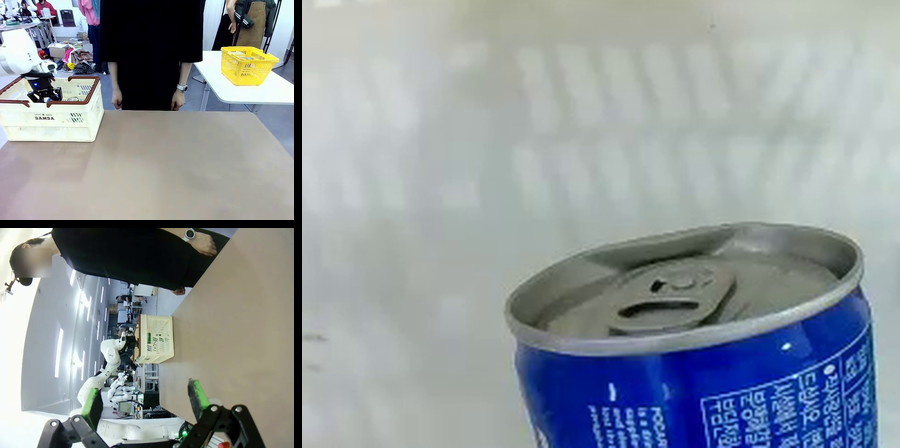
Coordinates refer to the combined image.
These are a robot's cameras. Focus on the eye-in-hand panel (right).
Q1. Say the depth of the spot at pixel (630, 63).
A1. Maybe 21.4cm.

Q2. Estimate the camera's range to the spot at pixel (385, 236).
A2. I'd say 22.2cm.

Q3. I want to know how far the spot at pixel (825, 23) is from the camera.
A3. Roughly 21.2cm from the viewpoint.

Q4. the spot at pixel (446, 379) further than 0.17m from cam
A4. Yes.

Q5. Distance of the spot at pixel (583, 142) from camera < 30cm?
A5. Yes.

